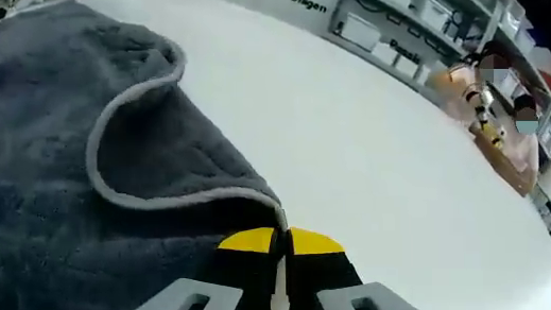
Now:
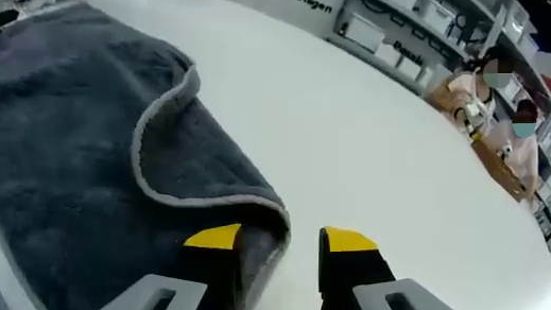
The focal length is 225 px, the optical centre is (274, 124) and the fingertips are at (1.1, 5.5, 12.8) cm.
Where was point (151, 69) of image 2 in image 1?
[124, 54]
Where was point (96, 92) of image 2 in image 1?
[64, 80]
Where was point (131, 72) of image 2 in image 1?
[102, 58]
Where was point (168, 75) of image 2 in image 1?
[142, 59]
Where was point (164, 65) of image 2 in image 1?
[138, 49]
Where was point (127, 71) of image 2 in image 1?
[99, 57]
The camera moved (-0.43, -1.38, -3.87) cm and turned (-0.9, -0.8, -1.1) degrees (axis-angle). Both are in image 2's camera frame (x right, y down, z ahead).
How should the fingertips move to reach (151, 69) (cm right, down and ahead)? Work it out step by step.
Same point in image 1: (124, 54)
Lens distortion: too large to triangulate
Depth by eye ≈ 24.8 cm
Right of the camera ≈ -15.7 cm
Down from the camera ≈ -7.0 cm
From the fingertips = (right, down, depth) − fingertips = (-15.7, -7.0, 24.8) − (1.1, 5.5, 12.8) = (-16.8, -12.5, 12.0) cm
Between the fingers? no
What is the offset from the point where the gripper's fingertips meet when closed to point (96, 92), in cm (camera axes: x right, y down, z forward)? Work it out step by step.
Same point in image 1: (64, 80)
Lens distortion: too large to triangulate
Depth by eye ≈ 18.3 cm
Right of the camera ≈ -19.2 cm
Down from the camera ≈ -3.4 cm
From the fingertips = (right, down, depth) − fingertips = (-19.2, -3.4, 18.3) − (1.1, 5.5, 12.8) = (-20.3, -8.9, 5.5) cm
Between the fingers? no
